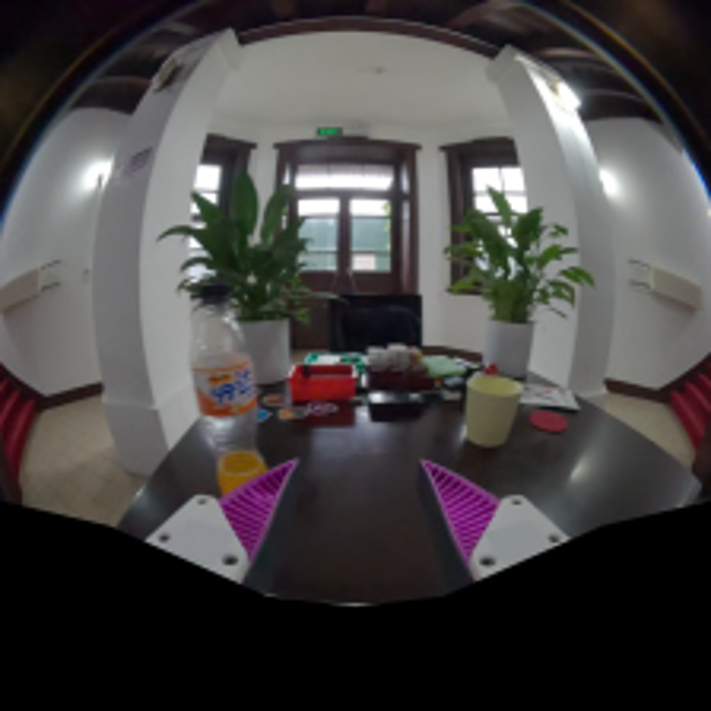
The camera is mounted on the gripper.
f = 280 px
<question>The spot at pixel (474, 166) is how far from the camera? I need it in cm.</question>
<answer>around 297.4 cm</answer>
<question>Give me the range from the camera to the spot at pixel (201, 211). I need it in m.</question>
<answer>around 0.538 m</answer>
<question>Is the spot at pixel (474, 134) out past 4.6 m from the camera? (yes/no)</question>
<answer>no</answer>
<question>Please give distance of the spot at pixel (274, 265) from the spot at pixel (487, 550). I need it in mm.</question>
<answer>around 606 mm</answer>
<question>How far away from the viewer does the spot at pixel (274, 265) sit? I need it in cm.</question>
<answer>around 56.5 cm</answer>
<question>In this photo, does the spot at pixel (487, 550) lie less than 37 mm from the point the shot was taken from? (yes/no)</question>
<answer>no</answer>
